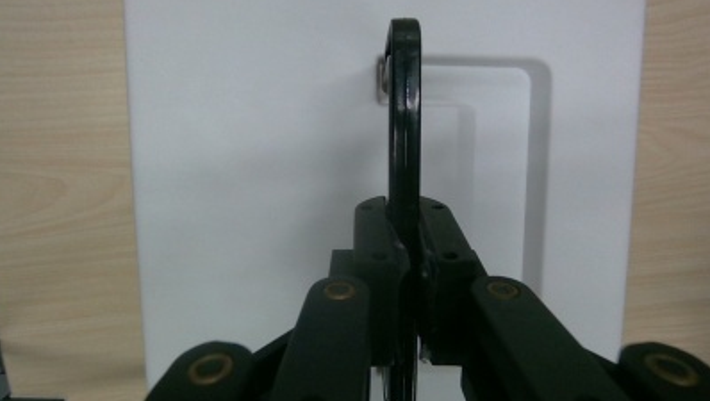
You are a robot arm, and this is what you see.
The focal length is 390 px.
Does the gap between the lens and point [61, 34] exceed 10 centimetres?
=> yes
what is distance of point [36, 318] to the camera
=> 29.5 centimetres
Need depth of point [388, 296] from the camera.
=> 7.9 centimetres
How far back from the lens is point [388, 257]?
=> 8.0 centimetres
Given point [693, 136] and point [412, 25], return the one farther from the camera.
=> point [693, 136]
distance camera point [104, 138]
=> 27.9 centimetres
